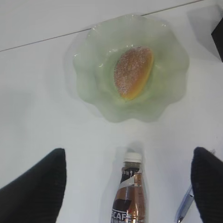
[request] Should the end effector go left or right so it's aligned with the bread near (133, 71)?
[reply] right
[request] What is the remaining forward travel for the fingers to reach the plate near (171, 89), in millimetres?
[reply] 330 mm
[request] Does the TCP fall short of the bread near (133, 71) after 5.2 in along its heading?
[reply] yes
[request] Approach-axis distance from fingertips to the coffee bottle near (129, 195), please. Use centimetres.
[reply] 20.0 cm
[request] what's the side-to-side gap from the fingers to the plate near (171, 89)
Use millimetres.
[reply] right: 87 mm
